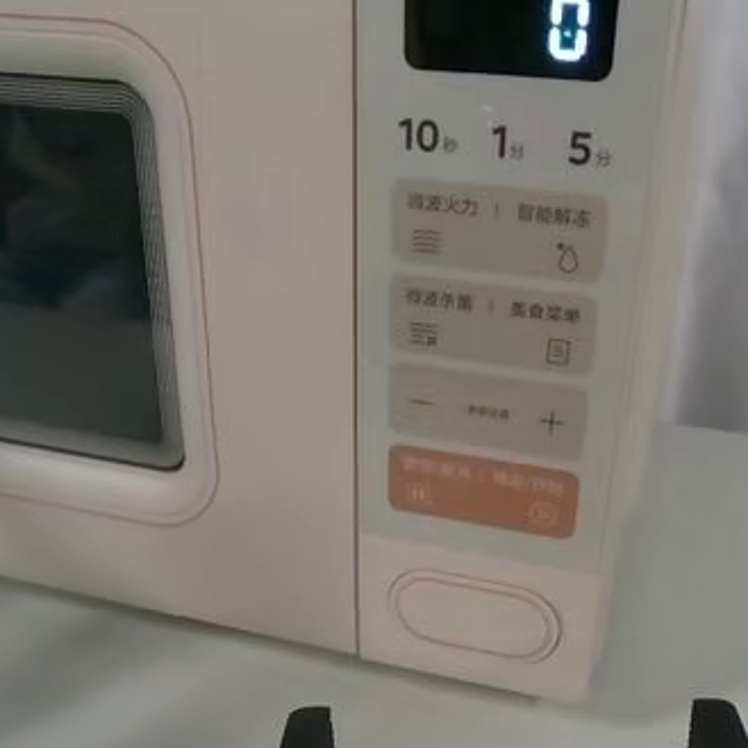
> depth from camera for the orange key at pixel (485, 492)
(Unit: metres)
approximately 0.271 m
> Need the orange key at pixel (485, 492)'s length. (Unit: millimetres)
approximately 58 mm
